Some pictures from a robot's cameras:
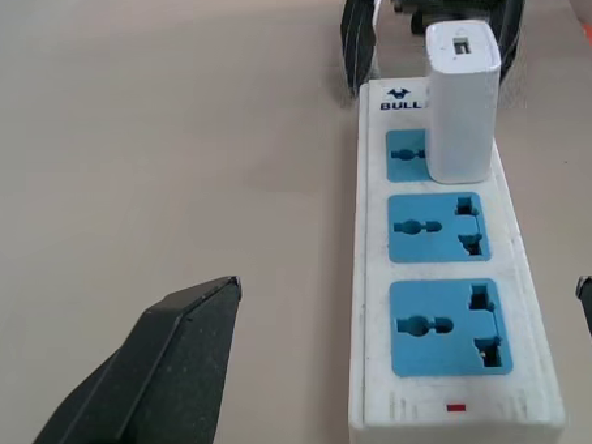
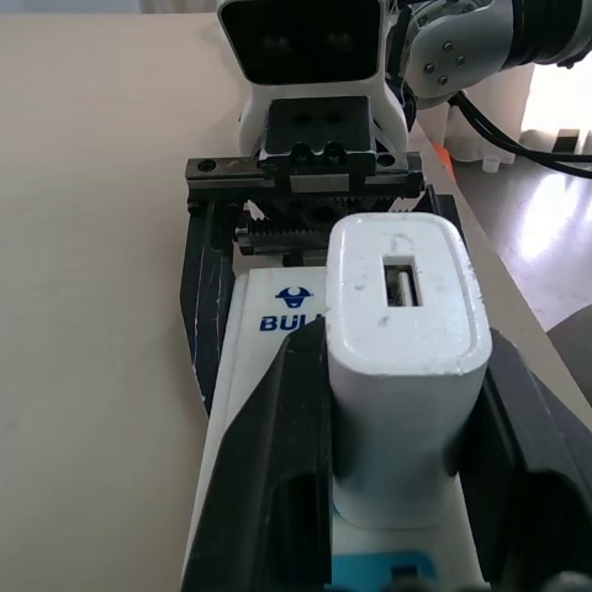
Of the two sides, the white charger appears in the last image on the right.
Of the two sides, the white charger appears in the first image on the right.
